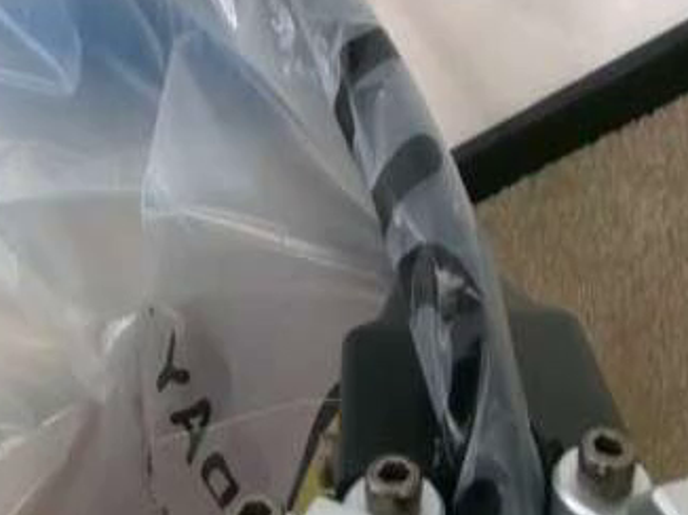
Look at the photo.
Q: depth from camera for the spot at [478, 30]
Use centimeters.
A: The spot at [478, 30] sits about 45.6 centimeters away.
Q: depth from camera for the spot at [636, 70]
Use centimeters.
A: The spot at [636, 70] sits about 46.9 centimeters away.
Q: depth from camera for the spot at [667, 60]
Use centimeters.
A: The spot at [667, 60] sits about 46.1 centimeters away.
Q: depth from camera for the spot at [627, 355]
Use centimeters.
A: The spot at [627, 355] sits about 45.1 centimeters away.
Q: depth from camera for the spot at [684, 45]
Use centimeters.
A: The spot at [684, 45] sits about 45.4 centimeters away.
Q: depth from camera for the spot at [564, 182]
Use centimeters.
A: The spot at [564, 182] sits about 51.6 centimeters away.
